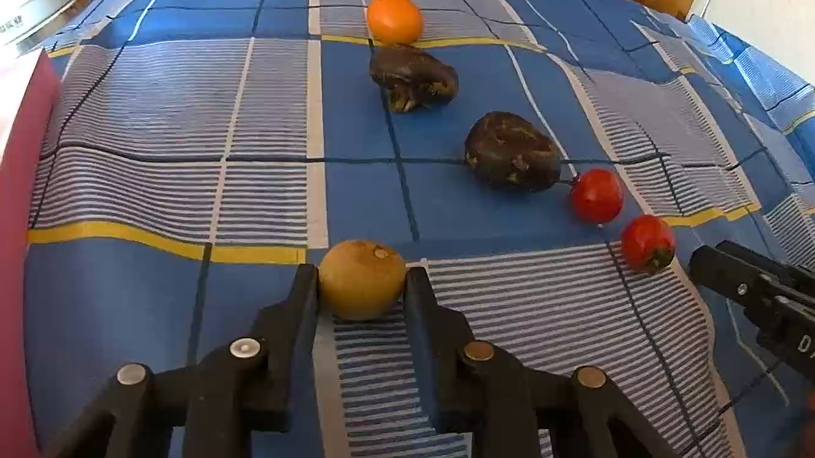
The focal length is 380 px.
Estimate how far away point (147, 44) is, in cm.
21.5
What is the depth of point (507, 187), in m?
0.164
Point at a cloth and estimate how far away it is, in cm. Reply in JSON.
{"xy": [164, 119], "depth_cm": 17.1}
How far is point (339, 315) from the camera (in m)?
0.112
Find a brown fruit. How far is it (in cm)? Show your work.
Pixel: (363, 279)
Edges: (319, 280), (405, 280)
Span in the image = 405 - 319 = 86 px
Real span ~ 2.6 cm
Distance from the camera = focal length * real span / span in the image = 380 * 2.6 / 86 = 11.5 cm
